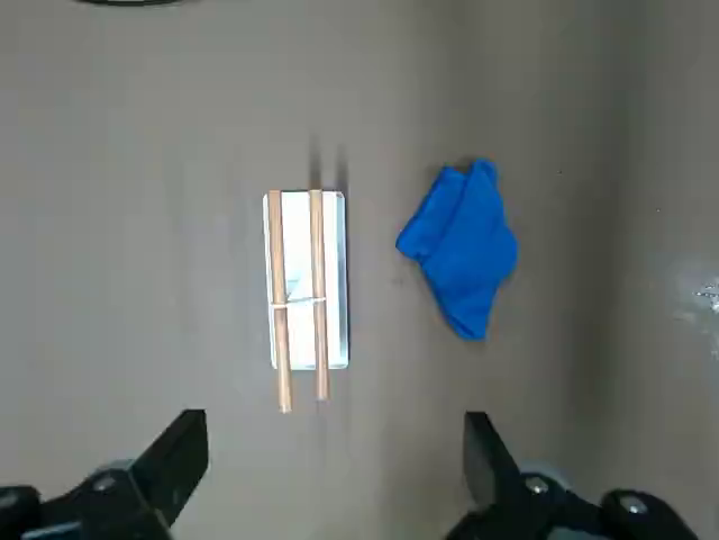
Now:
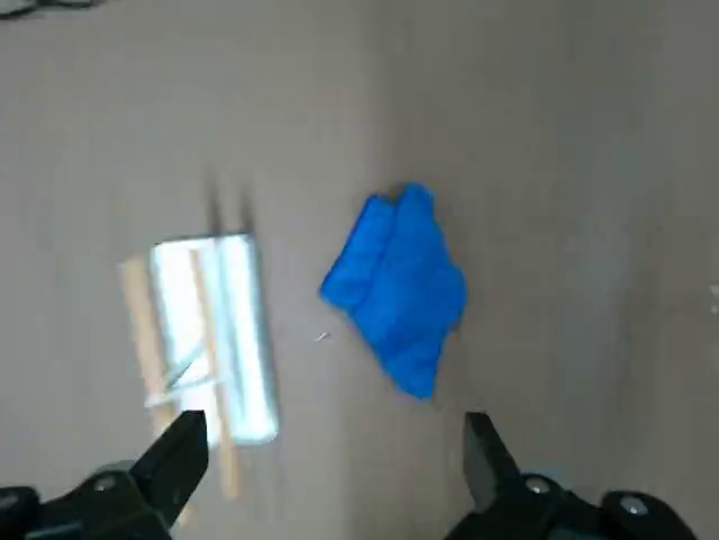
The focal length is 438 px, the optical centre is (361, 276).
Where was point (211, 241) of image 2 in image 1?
[309, 194]
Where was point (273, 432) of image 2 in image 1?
[345, 361]
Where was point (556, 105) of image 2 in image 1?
[602, 102]
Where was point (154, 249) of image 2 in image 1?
[263, 197]
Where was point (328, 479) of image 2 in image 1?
[387, 409]
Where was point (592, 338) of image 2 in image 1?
[620, 300]
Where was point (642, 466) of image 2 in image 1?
[655, 416]
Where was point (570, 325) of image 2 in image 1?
[602, 288]
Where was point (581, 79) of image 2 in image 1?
[624, 82]
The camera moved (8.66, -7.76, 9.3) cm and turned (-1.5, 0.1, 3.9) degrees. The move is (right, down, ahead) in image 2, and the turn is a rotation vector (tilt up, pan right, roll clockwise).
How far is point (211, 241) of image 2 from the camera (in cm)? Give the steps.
In image 1: (309, 194)
Lens distortion: small
With the camera's turn undone = (309, 194) rotated by (1.5, -0.1, -3.9) degrees = (302, 186)
Shift in x = 302 - 211 = 91 px
Pixels from centre = 302 - 361 = -59 px
Depth = (focal length * move right - pixels from centre * move ahead) / shift = (438 * 8.66 - (-59) * 9.3) / 91 = (3793.08 - (-548.7)) / 91 = 4341.78 / 91 = 47.7 cm
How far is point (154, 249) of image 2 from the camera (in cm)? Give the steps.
In image 1: (263, 197)
Lens distortion: small
With the camera's turn undone = (263, 197) rotated by (1.5, -0.1, -3.9) degrees = (256, 192)
Shift in x = 256 - 154 = 102 px
Pixels from centre = 256 - 361 = -105 px
Depth = (focal length * move right - pixels from centre * move ahead) / shift = (438 * 8.66 - (-105) * 9.3) / 102 = (3793.08 - (-976.5)) / 102 = 4769.58 / 102 = 46.8 cm
